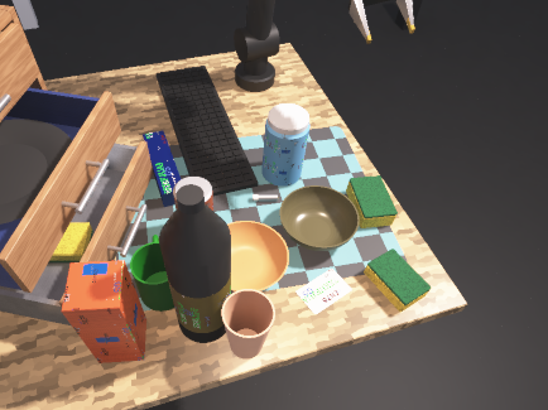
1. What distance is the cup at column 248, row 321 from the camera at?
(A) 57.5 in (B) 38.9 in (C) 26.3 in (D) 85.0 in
(C) 26.3 in
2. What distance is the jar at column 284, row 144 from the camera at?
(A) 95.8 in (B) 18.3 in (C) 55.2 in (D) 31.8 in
(D) 31.8 in
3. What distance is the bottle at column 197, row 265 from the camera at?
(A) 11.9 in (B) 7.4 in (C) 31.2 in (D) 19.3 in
(D) 19.3 in
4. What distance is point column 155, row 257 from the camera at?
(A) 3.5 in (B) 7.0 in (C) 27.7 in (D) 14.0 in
(C) 27.7 in
